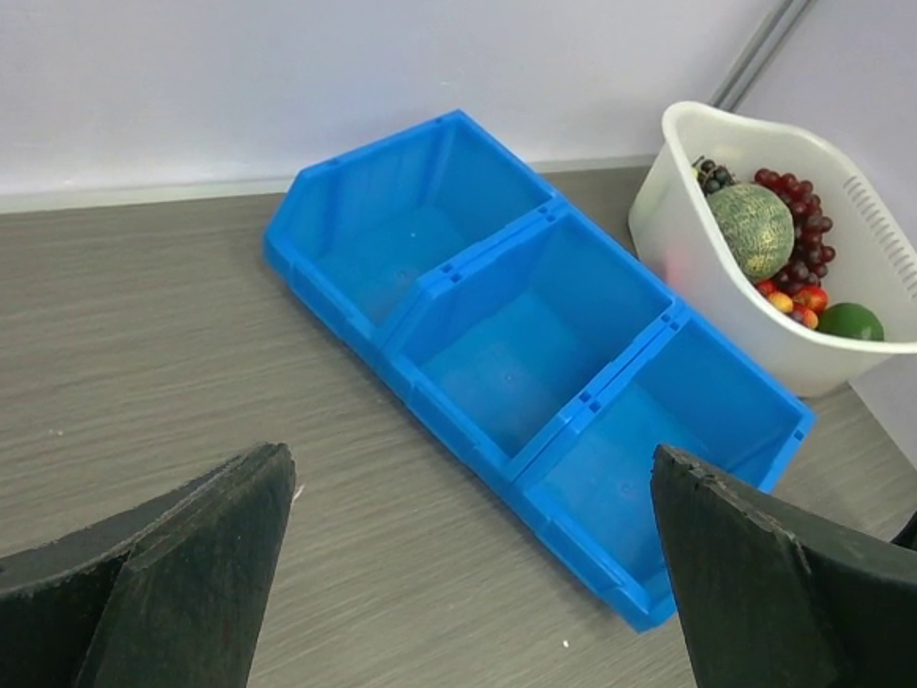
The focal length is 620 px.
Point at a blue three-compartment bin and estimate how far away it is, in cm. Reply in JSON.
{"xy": [534, 346], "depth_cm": 63.2}
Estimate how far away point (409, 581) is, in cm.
47.0
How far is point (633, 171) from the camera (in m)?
0.870
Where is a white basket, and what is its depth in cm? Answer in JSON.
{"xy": [878, 272], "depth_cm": 71.2}
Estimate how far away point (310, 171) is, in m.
0.517
